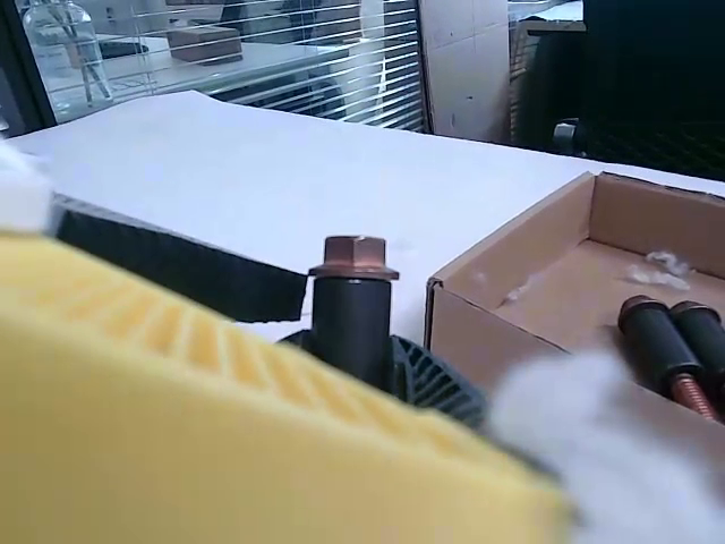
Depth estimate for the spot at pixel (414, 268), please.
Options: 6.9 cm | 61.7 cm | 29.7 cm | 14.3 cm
29.7 cm
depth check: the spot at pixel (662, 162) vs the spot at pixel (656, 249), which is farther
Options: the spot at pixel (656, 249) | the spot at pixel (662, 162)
the spot at pixel (662, 162)
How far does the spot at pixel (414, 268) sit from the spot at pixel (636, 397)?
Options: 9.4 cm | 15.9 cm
15.9 cm
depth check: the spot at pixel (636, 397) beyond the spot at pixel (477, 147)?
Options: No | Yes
No
